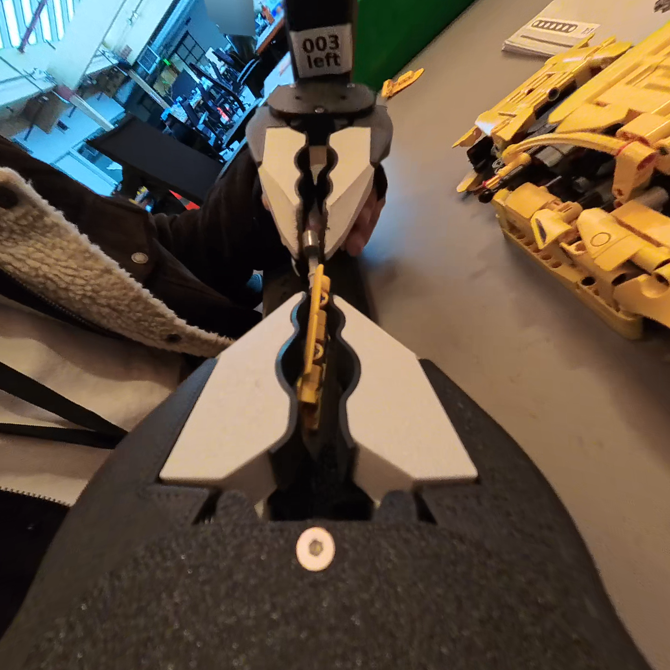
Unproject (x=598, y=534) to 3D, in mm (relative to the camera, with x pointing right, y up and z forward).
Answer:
(97, -74, 123)

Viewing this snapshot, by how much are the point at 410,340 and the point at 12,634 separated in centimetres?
20.6

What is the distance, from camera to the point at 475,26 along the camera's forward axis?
39.0cm

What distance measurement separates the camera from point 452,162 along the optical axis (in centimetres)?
28.7

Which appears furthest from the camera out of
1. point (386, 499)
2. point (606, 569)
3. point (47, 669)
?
point (606, 569)

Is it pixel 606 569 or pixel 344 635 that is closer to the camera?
pixel 344 635

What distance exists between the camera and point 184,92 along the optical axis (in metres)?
4.592

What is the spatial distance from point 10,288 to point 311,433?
23.7 centimetres

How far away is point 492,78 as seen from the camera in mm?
313

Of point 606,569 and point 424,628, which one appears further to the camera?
point 606,569

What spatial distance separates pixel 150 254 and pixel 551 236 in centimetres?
32.3

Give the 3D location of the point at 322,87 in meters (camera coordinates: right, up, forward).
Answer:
(-0.009, 0.171, 0.216)

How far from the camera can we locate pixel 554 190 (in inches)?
6.38

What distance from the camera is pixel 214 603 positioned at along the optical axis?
44 millimetres

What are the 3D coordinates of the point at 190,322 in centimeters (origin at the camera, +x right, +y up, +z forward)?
(-15.1, 1.4, 32.4)

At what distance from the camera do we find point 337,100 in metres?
0.206

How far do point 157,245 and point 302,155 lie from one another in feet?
0.690

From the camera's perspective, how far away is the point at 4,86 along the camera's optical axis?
4136mm

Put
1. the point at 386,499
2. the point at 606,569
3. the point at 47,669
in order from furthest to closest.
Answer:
1. the point at 606,569
2. the point at 386,499
3. the point at 47,669

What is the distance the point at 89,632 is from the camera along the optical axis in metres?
0.041

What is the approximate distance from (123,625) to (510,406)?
0.547 ft

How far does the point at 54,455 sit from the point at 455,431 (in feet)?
0.848
